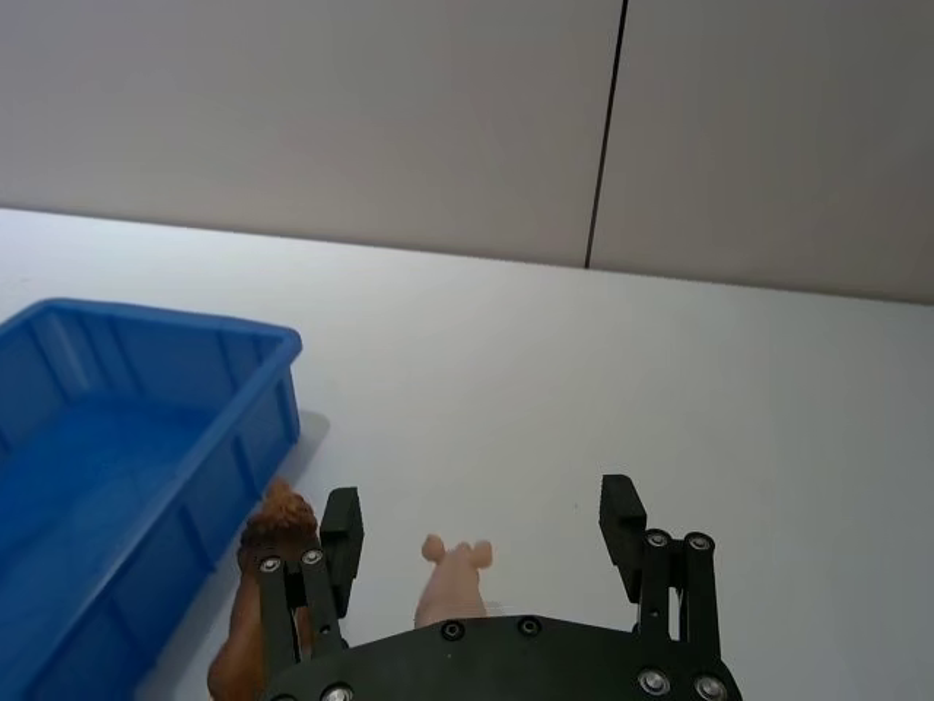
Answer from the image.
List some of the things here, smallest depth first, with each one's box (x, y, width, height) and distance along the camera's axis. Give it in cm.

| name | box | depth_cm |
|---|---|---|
| brown lion figurine | [207, 478, 111, 223] | 23.0 |
| blue plastic bin | [0, 301, 301, 400] | 35.6 |

